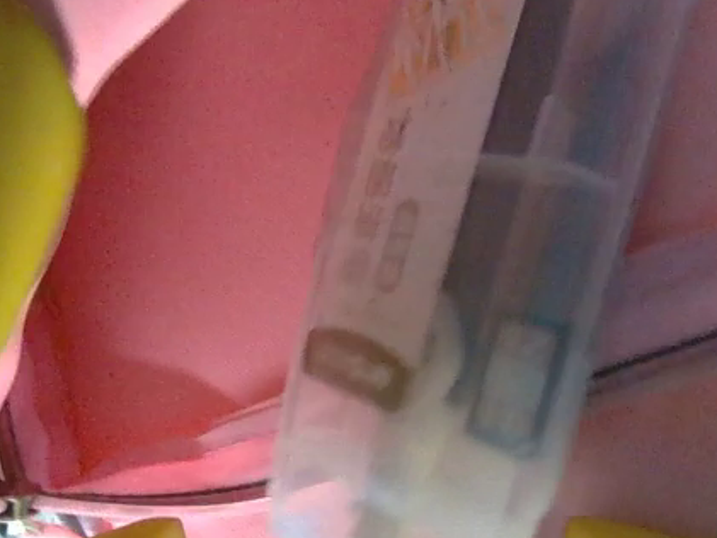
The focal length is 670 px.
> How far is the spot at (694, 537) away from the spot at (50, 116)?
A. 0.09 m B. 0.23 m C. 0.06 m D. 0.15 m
A
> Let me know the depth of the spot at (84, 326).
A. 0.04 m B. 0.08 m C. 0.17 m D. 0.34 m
C
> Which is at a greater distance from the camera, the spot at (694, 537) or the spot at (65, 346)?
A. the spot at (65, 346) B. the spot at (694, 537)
A
